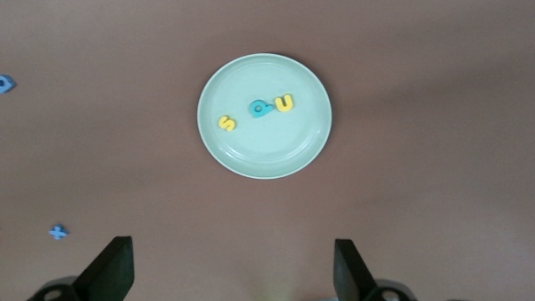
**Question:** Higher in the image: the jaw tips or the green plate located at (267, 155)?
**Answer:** the green plate located at (267, 155)

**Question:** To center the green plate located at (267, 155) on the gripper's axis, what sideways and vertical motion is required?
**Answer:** 1.1 inches to the right; 1.5 inches down

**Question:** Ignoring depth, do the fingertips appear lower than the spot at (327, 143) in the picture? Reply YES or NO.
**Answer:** YES

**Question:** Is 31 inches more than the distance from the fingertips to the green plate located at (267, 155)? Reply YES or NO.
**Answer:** YES

